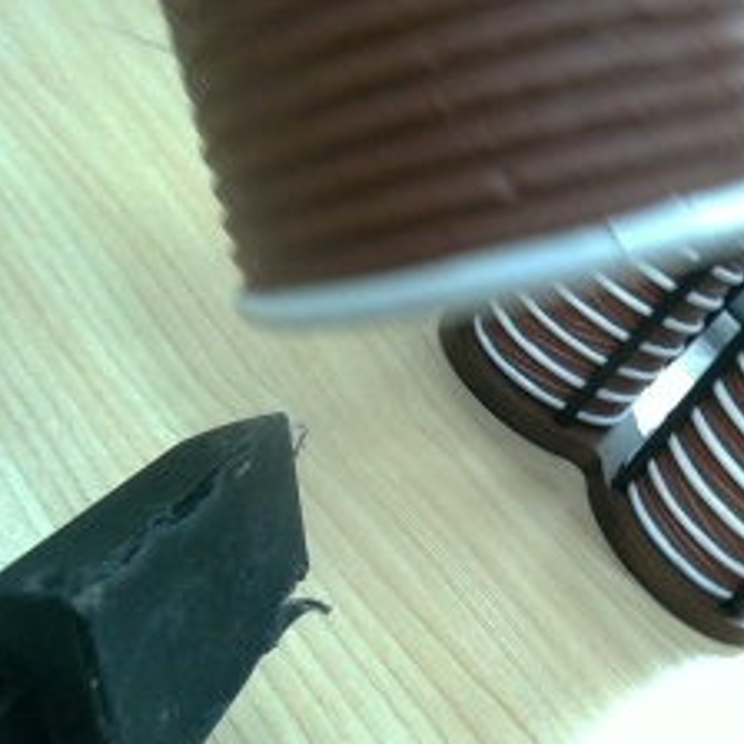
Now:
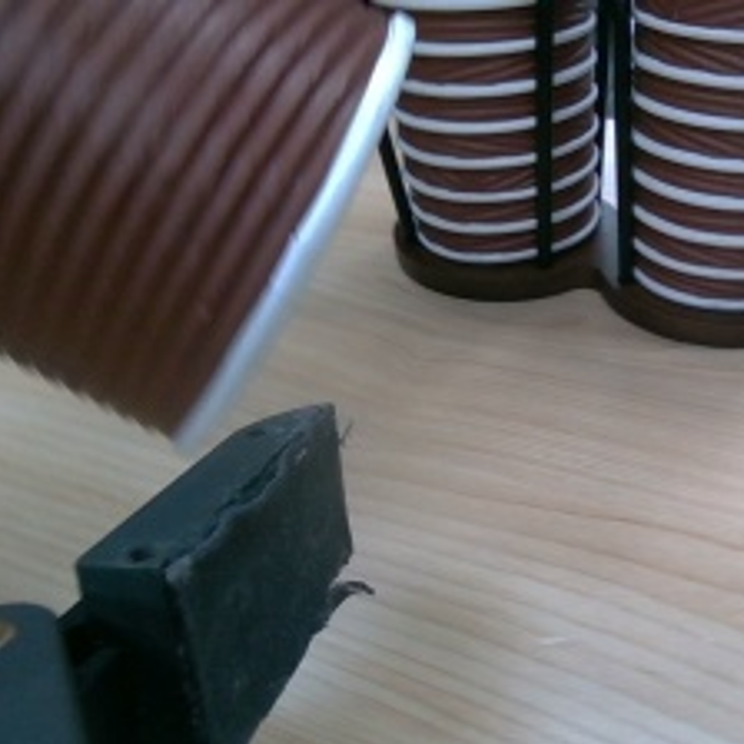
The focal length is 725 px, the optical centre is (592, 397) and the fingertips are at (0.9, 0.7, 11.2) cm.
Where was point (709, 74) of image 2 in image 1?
out of view
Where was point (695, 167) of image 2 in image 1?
out of view
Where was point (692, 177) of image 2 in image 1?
[741, 448]
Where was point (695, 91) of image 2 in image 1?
out of view
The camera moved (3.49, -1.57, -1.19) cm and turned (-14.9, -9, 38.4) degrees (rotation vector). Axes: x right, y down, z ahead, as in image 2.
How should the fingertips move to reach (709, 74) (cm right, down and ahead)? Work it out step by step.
In image 1: out of view, so can't triangulate
Estimated depth ≈ 23.4 cm
Right of the camera = (x - centre x) * depth / focal length = (709 - 592) * 23.4 / 725 = 3.8 cm
Down from the camera = (y - centre y) * depth / focal length = (74 - 397) * 23.4 / 725 = -10.4 cm
From the fingertips = (right, down, depth) - fingertips = (3.8, -10.4, 23.4) - (0.9, 0.7, 11.2) = (2.9, -11.1, 12.2) cm
Between the fingers? no
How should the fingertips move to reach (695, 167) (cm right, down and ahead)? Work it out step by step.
In image 1: out of view, so can't triangulate
Estimated depth ≈ 25.4 cm
Right of the camera = (x - centre x) * depth / focal length = (695 - 592) * 25.4 / 725 = 3.6 cm
Down from the camera = (y - centre y) * depth / focal length = (167 - 397) * 25.4 / 725 = -8.1 cm
From the fingertips = (right, down, depth) - fingertips = (3.6, -8.1, 25.4) - (0.9, 0.7, 11.2) = (2.7, -8.8, 14.2) cm
Between the fingers? no
